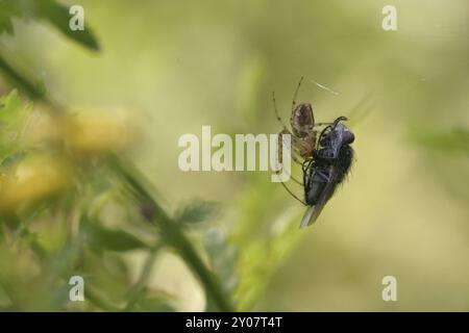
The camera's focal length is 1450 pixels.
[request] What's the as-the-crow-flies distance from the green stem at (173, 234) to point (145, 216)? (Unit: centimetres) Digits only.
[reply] 0.4
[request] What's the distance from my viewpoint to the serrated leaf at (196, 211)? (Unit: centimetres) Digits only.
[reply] 13.3
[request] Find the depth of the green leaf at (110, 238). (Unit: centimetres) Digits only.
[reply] 12.7
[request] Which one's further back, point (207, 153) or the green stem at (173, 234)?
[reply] point (207, 153)
